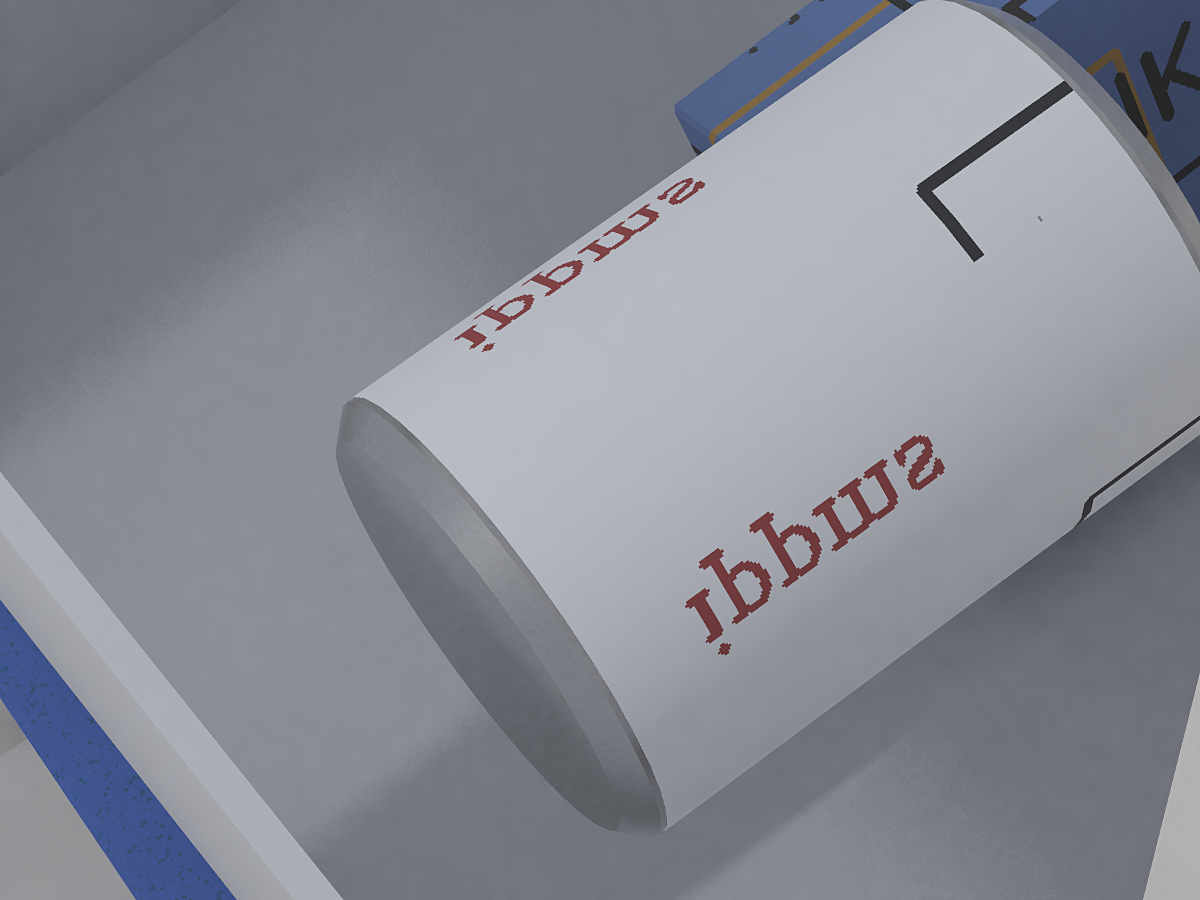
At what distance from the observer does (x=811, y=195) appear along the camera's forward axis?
547 millimetres

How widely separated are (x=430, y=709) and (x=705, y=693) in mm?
154

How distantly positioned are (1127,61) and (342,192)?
0.162 m

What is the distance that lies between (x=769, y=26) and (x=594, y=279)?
191mm

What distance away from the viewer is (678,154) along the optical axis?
721mm

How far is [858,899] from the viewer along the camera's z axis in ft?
2.173

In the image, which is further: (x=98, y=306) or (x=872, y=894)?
(x=98, y=306)

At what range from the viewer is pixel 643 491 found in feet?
1.740

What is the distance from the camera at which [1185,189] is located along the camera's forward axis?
2.122 ft

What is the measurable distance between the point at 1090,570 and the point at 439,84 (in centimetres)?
15.0

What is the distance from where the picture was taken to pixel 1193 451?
687mm

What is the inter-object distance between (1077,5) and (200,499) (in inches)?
7.23

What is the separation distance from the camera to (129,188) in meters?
0.731

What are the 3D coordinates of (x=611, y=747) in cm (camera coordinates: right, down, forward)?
(0.2, 3.9, 53.6)

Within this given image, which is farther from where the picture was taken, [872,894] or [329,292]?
[329,292]

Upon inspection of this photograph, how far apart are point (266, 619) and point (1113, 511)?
0.146m

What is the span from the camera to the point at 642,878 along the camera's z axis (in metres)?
0.668

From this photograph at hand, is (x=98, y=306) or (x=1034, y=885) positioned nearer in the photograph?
(x=1034, y=885)

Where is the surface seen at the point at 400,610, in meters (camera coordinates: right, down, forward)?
(-0.034, 0.027, 0.692)

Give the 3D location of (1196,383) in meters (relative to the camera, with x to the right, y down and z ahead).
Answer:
(0.083, -0.009, 0.560)

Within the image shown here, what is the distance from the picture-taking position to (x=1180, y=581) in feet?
2.225
